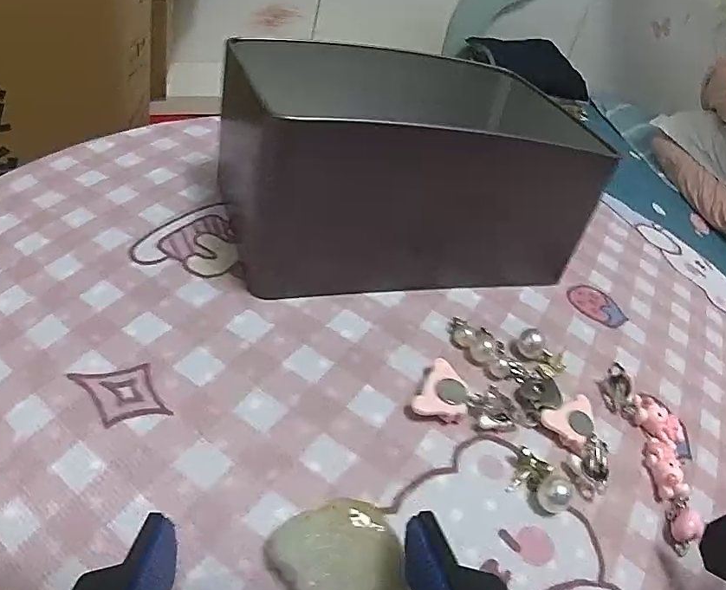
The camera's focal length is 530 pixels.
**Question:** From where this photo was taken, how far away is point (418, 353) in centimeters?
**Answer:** 18.4

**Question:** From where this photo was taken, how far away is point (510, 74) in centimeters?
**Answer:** 25.8

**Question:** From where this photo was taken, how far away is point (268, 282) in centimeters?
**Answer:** 18.3

